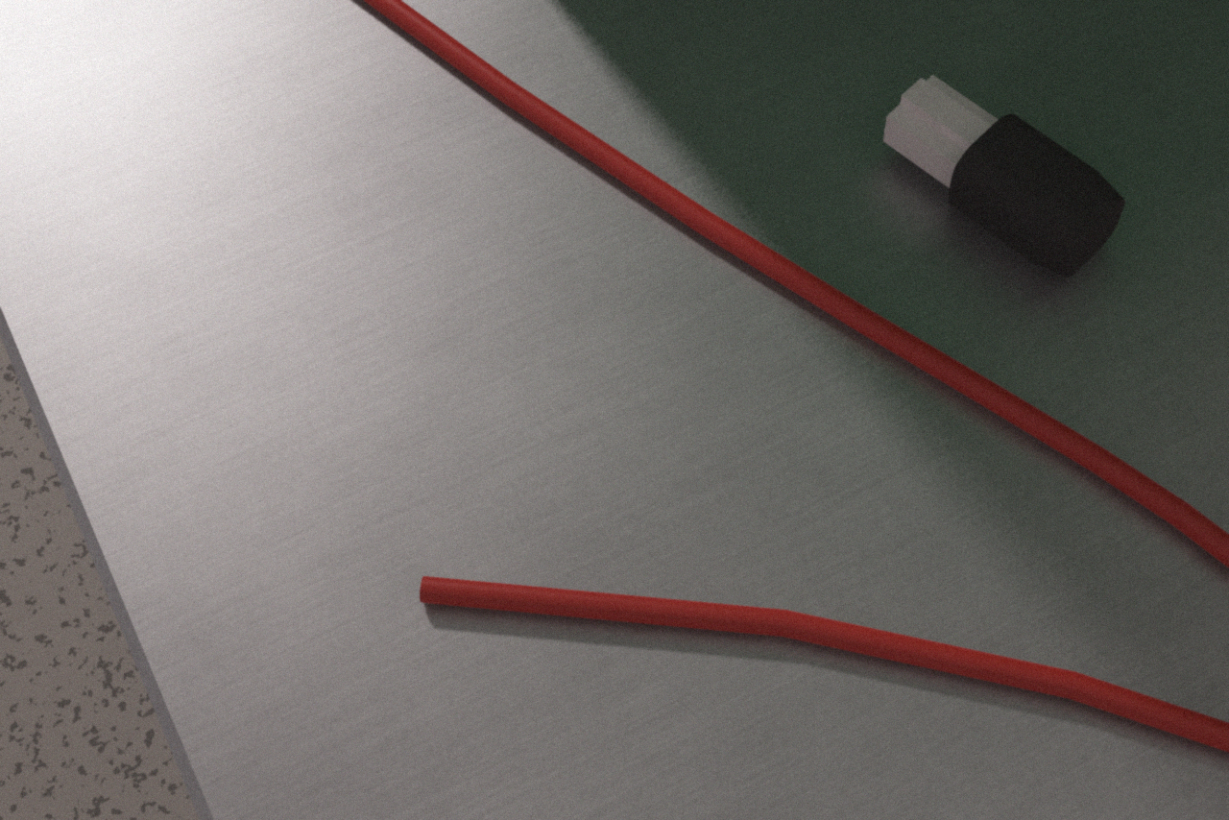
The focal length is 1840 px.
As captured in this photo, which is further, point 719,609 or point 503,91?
point 503,91

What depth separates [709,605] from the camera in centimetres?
26.5

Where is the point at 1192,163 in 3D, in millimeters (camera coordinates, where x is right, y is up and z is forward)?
(96, 41, 305)

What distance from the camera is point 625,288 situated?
0.30 m

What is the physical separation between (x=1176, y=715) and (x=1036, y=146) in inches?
3.60

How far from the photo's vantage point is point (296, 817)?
0.838ft

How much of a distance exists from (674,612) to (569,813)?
0.106ft

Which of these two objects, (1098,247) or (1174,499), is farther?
(1098,247)

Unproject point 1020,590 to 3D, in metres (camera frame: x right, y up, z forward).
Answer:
(0.059, -0.026, 0.269)

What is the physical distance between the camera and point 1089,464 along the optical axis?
0.28m

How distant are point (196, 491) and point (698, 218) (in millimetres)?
90

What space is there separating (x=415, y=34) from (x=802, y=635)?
12.9 cm

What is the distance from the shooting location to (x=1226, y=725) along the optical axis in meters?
0.25

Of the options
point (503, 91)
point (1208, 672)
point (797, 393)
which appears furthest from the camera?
point (503, 91)

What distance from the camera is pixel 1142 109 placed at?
0.31m

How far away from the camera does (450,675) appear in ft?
0.87

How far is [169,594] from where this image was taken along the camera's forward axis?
272 mm
